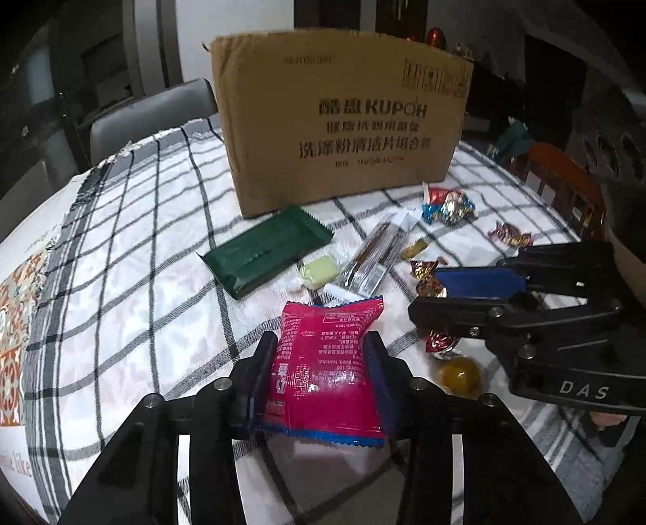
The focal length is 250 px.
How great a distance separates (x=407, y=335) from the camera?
0.142 metres

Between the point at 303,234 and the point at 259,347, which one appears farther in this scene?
the point at 303,234

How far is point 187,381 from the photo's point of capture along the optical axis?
0.396ft

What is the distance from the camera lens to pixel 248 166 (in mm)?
166

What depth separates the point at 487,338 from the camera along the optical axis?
0.086m

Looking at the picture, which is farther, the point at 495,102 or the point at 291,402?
the point at 495,102

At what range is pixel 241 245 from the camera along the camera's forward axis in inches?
6.77

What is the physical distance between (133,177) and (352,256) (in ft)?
1.191

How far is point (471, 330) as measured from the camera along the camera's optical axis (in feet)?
0.299

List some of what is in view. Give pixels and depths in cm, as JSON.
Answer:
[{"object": "checked tablecloth", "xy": [141, 242], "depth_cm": 19.3}, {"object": "grey chair", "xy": [154, 117], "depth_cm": 42.7}, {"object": "pale green sweet", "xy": [319, 271], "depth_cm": 16.0}, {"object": "pink snack packet", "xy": [323, 364], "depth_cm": 9.7}, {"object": "amber jelly cup", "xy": [460, 376], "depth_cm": 11.2}, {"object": "brown cardboard box", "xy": [343, 121], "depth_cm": 16.3}]

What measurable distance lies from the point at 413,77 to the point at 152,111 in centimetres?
62.7

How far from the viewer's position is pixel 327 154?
182mm

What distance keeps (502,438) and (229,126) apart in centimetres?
20.8

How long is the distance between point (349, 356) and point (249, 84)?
0.165m

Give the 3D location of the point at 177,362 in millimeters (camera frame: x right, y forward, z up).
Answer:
(-87, 128, -54)

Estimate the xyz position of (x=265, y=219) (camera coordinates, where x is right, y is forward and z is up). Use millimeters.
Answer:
(-44, 191, 44)

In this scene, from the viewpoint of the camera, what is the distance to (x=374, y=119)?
0.169 m

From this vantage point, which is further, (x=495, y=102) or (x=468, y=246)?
(x=495, y=102)
